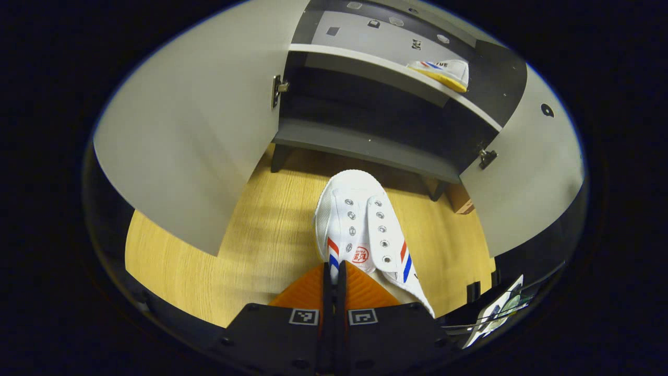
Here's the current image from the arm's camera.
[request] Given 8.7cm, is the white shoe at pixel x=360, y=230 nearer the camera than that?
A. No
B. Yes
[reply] A
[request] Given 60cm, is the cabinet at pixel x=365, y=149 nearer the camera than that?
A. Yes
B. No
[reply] A
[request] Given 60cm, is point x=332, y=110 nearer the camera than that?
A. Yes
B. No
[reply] A
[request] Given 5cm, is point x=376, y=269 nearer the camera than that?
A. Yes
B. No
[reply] B
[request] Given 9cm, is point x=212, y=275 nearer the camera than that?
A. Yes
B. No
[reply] B
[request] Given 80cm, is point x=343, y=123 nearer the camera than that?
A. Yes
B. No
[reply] A
